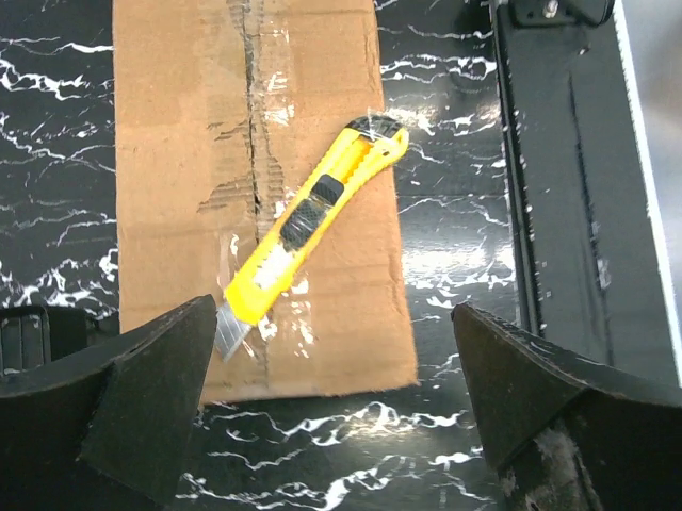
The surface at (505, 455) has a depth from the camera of 11.0 centimetres.
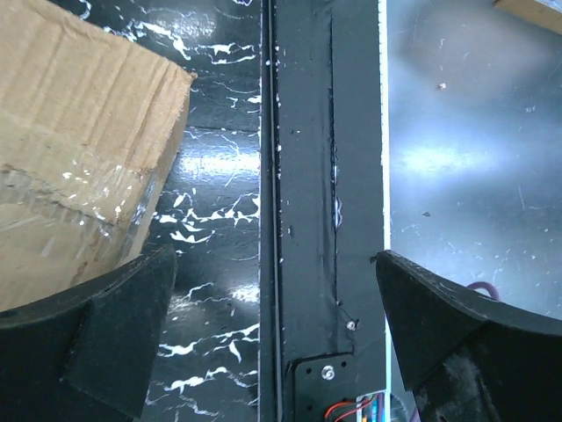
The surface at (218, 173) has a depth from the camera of 33.0 centimetres.
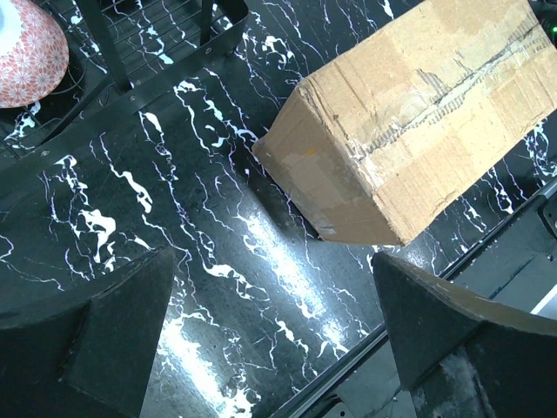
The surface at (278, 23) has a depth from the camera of 44.3 centimetres.
